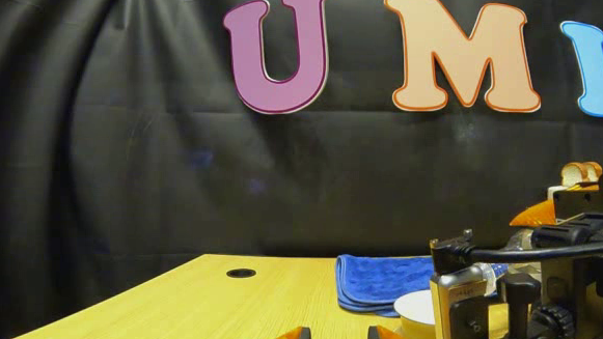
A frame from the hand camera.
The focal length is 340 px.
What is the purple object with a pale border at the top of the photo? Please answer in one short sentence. It is a decorative letter U.
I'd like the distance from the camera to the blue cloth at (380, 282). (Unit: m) It's roughly 0.420 m from the lens.
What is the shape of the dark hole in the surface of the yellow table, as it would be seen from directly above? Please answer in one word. Round
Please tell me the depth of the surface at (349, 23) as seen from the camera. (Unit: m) I'd estimate 0.668 m.
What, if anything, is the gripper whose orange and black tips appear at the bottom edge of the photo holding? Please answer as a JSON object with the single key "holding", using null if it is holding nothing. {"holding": null}
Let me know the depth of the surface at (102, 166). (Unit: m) I'd say 0.627 m.
